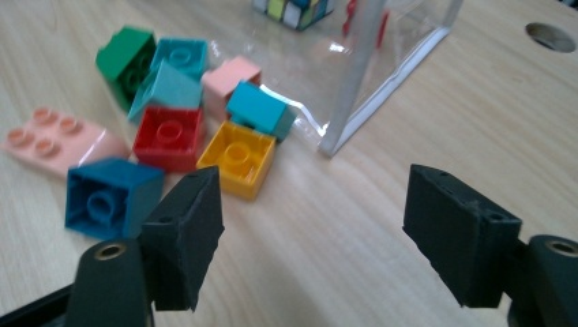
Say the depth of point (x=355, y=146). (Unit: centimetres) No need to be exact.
20 centimetres
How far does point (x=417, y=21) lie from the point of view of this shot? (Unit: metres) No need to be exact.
0.29 metres
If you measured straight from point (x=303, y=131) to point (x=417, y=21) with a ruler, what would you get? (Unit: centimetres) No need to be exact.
19 centimetres
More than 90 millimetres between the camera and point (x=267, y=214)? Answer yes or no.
Yes
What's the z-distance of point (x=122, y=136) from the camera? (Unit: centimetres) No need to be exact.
18 centimetres
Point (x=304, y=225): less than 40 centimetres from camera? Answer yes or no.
Yes
